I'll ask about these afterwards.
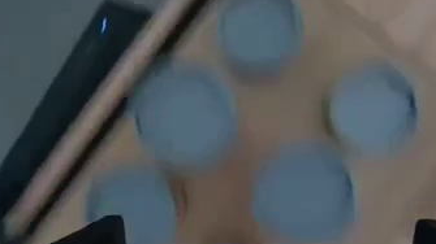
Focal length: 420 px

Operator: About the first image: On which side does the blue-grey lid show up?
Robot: Right.
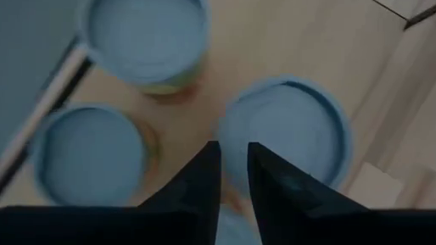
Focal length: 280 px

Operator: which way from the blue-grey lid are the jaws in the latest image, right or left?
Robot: Right.
